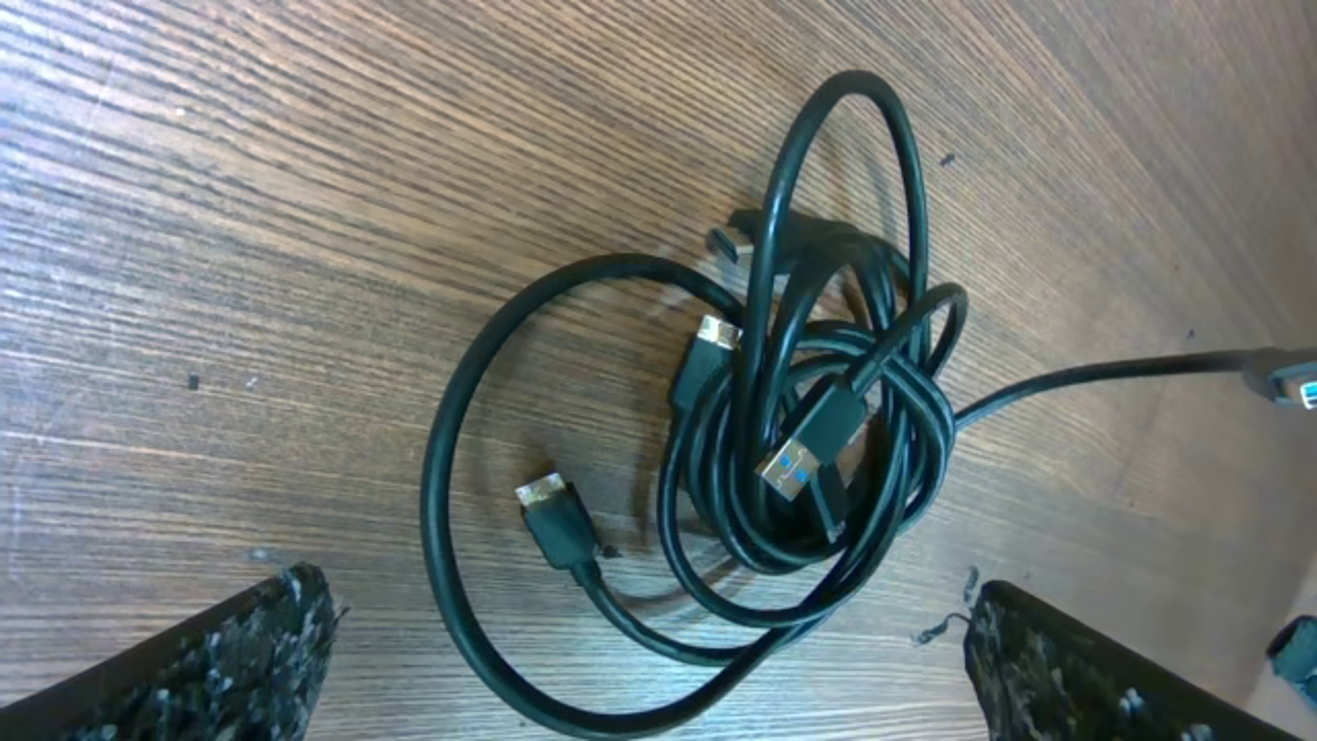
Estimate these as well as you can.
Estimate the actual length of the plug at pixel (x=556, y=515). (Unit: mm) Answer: Approx. 25 millimeters
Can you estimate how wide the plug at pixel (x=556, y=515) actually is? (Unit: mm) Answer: Approx. 15 millimeters
